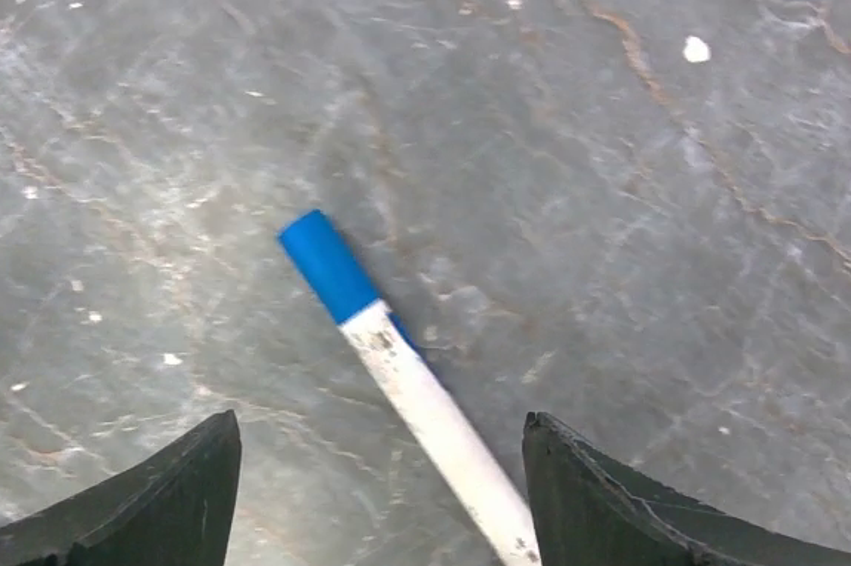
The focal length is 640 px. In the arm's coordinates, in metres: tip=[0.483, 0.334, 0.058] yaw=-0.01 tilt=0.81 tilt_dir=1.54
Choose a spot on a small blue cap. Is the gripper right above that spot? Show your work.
Small blue cap: pixel (315, 246)
Going straight down, the gripper lands at: (379, 397)
Gap right in the picture: about -0.017 m
Gap up in the picture: about 0.044 m
Picture right, in the arm's axes = (cos(yaw), sin(yaw)) = (cos(-0.01), sin(-0.01)) = (1.000, -0.010)
Picture up, in the arm's axes = (-sin(yaw), cos(yaw)) = (0.010, 1.000)
Move = gap right * picture right + gap up * picture up = -0.017 * (1.000, -0.010) + 0.044 * (0.010, 1.000) = (-0.017, 0.044) m
Goal = tip + move = (0.483, 0.334) + (-0.017, 0.044) = (0.466, 0.378) m
Distance to move = sqrt((-0.017)^2 + 0.044^2) = 0.047 m
Lined up (within 0.02 m)? 0.047 >= 0.02, so no
